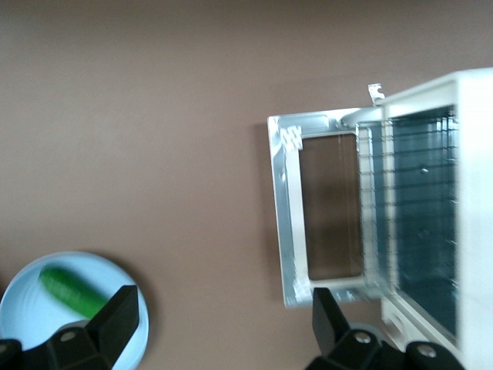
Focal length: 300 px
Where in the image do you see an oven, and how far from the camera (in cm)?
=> (470, 170), 26.9 cm
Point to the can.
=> Not in the image.
